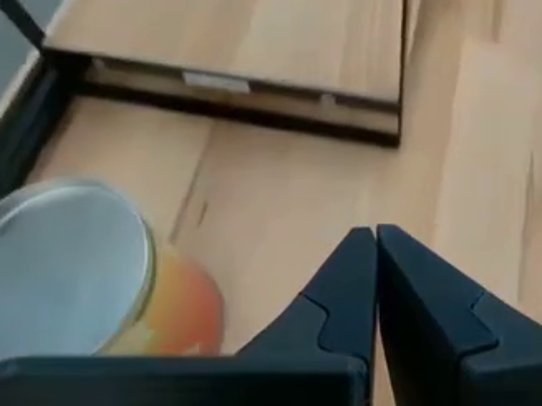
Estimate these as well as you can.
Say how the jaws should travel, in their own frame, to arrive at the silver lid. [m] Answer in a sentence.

The arm brings its fingertips to the silver lid by translating the gripper 0.103 metres to the left, 0.047 metres down and 0.057 metres forward.

